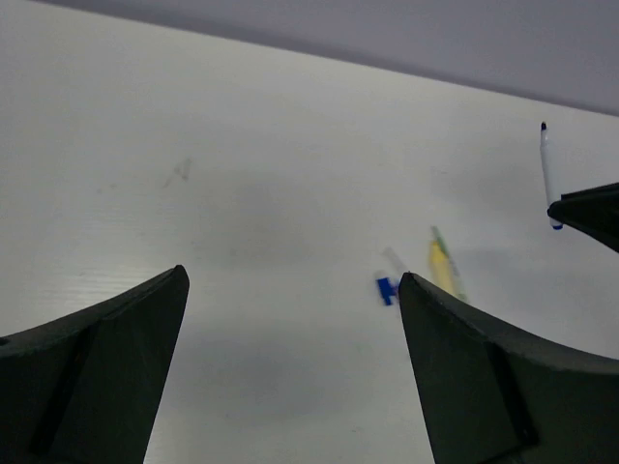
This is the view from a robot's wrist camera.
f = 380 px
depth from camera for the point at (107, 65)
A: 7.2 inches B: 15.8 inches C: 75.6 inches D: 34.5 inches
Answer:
B: 15.8 inches
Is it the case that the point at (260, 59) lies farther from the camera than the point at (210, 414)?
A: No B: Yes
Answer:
B: Yes
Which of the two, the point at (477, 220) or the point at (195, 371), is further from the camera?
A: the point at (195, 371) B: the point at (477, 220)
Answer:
B: the point at (477, 220)
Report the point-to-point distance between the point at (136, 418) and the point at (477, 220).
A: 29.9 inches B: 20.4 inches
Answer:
B: 20.4 inches
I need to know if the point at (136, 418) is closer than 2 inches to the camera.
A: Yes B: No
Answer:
B: No
